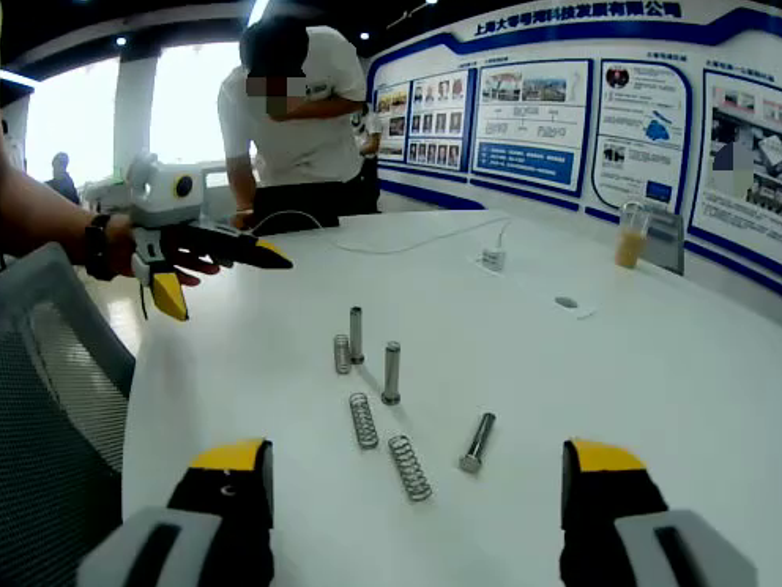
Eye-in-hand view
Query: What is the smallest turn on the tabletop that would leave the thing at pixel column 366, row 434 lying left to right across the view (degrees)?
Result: 76
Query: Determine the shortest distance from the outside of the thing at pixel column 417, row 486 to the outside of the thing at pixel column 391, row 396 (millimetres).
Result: 44
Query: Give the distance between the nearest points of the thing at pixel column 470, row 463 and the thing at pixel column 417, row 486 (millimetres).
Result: 27
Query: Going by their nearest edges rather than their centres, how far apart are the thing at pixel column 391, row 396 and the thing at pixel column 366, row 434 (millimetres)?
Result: 16
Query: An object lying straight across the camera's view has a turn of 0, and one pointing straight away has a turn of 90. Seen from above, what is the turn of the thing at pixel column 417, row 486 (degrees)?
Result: 74
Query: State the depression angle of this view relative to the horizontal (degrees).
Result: 24
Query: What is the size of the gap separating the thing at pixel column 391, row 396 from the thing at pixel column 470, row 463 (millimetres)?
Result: 72
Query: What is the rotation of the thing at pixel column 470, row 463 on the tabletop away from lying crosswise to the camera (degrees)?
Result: 58
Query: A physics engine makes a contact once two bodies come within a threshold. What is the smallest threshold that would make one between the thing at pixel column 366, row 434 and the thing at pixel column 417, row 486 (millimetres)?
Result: 10
